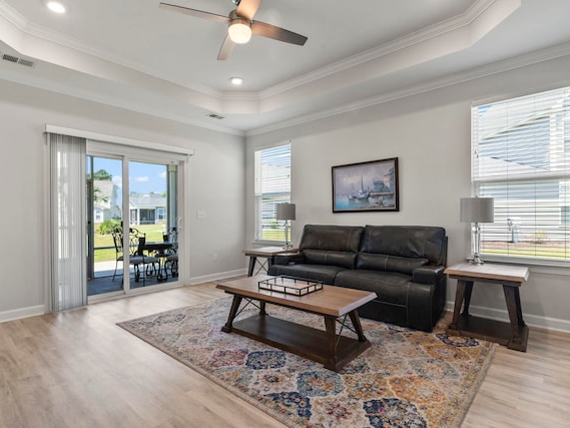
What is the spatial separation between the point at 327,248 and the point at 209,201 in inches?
90.4

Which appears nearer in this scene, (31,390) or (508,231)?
(31,390)

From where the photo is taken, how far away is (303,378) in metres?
2.29

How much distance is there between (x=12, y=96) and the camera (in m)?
3.54

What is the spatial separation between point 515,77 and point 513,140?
0.67 metres

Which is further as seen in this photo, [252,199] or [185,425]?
[252,199]

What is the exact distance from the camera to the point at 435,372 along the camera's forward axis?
7.83 ft

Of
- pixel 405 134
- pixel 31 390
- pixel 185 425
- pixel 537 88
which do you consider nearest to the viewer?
pixel 185 425

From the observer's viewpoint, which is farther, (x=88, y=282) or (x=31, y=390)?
(x=88, y=282)

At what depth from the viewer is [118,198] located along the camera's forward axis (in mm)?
4594

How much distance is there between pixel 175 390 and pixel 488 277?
279 cm

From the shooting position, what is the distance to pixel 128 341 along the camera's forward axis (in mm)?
2951

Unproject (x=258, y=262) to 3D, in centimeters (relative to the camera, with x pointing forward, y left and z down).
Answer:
(579, 48, 88)

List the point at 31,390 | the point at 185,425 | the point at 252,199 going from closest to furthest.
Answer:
1. the point at 185,425
2. the point at 31,390
3. the point at 252,199

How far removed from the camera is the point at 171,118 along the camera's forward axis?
504 centimetres

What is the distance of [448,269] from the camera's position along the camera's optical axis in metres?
3.21

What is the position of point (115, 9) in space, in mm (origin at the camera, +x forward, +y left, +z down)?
(2896, 1564, -1885)

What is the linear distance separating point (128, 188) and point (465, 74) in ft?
15.3

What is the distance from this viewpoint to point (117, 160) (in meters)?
4.58

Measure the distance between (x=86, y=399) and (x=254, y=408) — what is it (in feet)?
3.60

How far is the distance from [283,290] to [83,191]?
2.98 meters

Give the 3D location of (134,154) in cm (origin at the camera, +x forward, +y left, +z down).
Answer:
(465, 223, -87)

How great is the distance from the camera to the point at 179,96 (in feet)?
14.7
